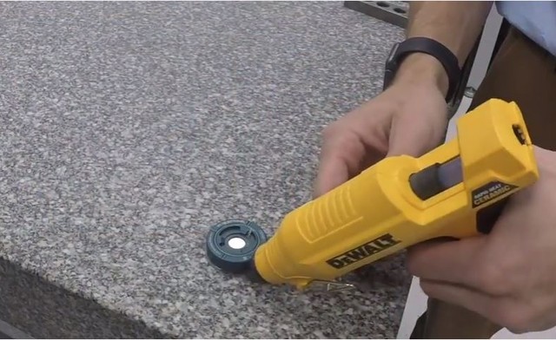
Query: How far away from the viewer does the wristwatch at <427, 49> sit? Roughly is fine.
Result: 927 millimetres
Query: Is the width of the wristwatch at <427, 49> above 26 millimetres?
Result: yes
